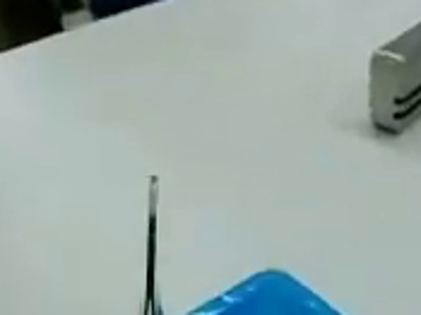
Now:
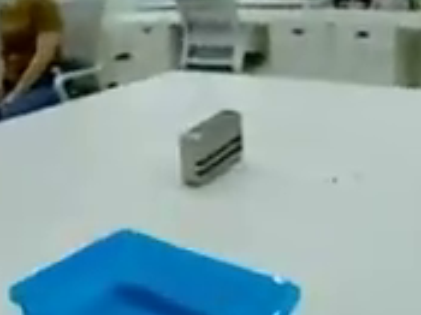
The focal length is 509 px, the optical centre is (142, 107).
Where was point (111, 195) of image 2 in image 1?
[266, 140]
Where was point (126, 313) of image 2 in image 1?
out of view
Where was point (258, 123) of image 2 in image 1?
out of view
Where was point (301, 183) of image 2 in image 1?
out of view
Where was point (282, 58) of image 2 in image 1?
out of view
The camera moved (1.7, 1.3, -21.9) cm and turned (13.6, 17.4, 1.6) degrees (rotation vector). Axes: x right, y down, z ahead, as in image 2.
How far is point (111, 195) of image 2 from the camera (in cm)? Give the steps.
Same point in image 1: (266, 140)
Lens distortion: small
With the camera's turn undone = (266, 140) rotated by (-13.6, -17.4, -1.6) degrees = (113, 262)
Parallax in y = 262 − 195 = 67 px
Pixels from centre = 262 − 107 = 155 px
Depth = (focal length × move down − pixels from centre × move ahead) ÷ parallax = (509 × 1.3 − 155 × (-21.9)) ÷ 67 = (661.7 − (-3394.5)) ÷ 67 = 4056.2 ÷ 67 = 60.5 cm
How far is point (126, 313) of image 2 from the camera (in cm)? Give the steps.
Same point in image 1: out of view, so can't triangulate
Estimated depth ≈ 37.6 cm
